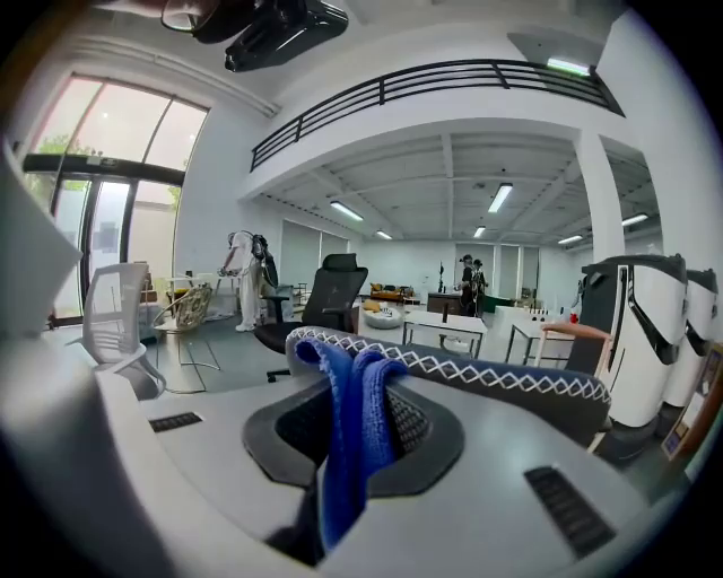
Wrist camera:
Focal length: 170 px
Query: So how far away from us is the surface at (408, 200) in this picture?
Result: Depth: 3.460 m.
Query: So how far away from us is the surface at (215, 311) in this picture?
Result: Depth: 2.512 m.
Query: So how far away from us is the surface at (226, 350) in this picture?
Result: Depth: 1.545 m.
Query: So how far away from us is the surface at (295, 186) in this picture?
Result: Depth: 3.090 m.
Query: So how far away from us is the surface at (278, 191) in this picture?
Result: Depth: 3.235 m.
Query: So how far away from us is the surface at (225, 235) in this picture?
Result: Depth: 2.822 m.
